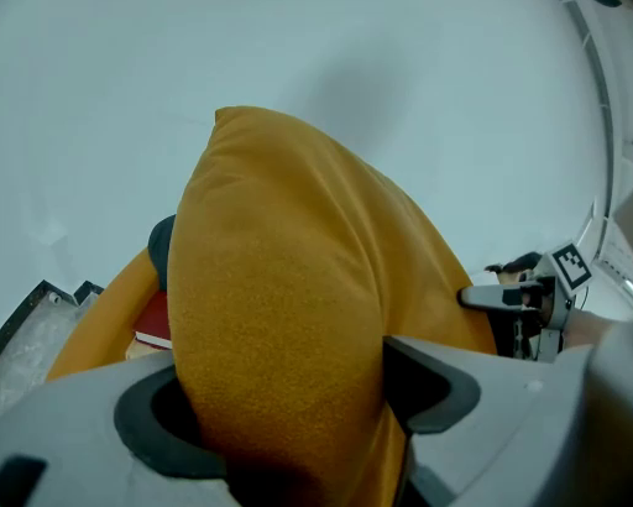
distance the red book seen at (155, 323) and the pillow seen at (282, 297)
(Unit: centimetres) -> The distance is about 56.2 cm.
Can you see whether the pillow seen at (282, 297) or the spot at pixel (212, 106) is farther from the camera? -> The spot at pixel (212, 106), I'd say.
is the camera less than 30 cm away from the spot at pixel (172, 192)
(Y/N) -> N
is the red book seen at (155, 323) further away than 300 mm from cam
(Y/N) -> Y
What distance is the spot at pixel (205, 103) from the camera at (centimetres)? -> Maybe 36.3 cm.
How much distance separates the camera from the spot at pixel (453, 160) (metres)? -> The depth is 0.550 m.
